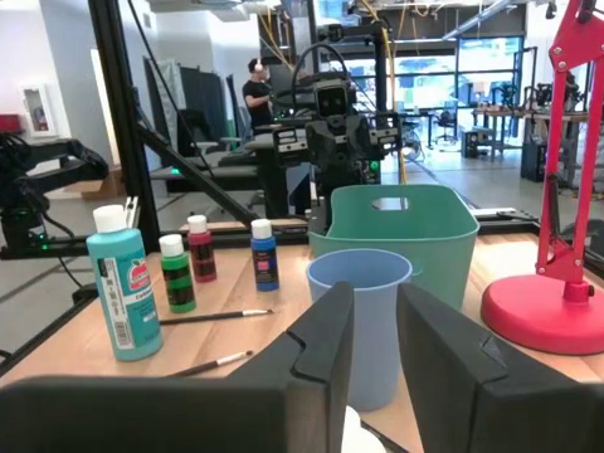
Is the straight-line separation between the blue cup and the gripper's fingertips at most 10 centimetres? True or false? false
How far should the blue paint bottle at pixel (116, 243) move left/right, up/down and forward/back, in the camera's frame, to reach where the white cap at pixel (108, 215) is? left 0.9 centimetres / up 2.7 centimetres / forward 0.2 centimetres
